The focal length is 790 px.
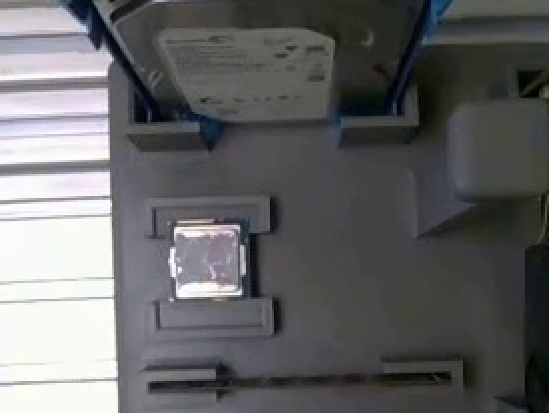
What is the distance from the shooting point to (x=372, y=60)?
294 mm

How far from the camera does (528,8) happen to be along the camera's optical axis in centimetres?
38.9

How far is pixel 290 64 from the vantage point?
11.53 inches

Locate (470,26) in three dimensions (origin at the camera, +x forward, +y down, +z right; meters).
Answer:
(0.388, -0.085, 0.094)

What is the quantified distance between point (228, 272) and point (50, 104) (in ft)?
0.392

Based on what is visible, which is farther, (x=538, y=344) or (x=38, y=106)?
(x=38, y=106)

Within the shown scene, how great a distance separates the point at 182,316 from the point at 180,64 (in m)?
0.120

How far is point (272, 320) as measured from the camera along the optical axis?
355mm

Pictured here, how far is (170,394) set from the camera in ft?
1.117

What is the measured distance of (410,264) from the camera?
1.201 ft

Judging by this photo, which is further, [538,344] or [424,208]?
[424,208]

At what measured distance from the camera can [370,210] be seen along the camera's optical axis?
0.370m

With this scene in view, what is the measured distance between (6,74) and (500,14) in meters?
0.237

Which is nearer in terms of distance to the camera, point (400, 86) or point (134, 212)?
point (400, 86)

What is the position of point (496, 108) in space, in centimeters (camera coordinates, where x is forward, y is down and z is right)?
(23.7, -2.8, 6.6)

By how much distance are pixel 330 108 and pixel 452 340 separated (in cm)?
11.9

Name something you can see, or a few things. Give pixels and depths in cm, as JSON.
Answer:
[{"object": "grey fixture", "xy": [322, 220], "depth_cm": 37.0}, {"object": "square silver chip", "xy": [206, 258], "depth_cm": 35.8}]

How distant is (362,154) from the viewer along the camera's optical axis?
0.373m
